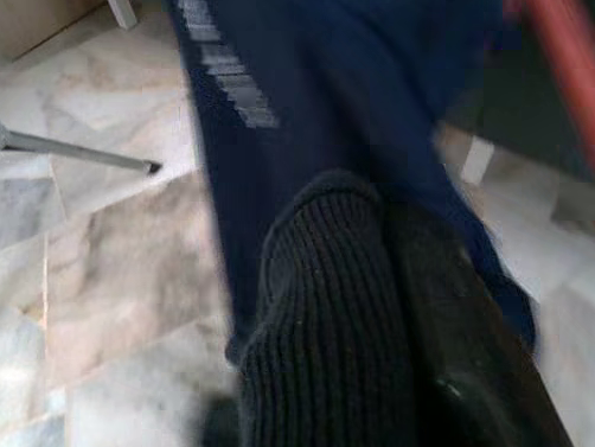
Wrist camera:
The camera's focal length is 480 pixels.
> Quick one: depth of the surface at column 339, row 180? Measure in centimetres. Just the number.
7.6
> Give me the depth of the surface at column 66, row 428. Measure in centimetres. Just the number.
72.6
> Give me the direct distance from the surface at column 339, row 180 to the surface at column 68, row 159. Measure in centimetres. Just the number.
107.1
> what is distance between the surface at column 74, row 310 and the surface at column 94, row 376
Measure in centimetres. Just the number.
13.0
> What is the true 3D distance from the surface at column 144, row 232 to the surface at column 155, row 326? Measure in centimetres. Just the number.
19.1
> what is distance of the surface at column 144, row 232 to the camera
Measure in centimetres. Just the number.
90.0
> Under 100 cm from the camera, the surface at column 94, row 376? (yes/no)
Yes.
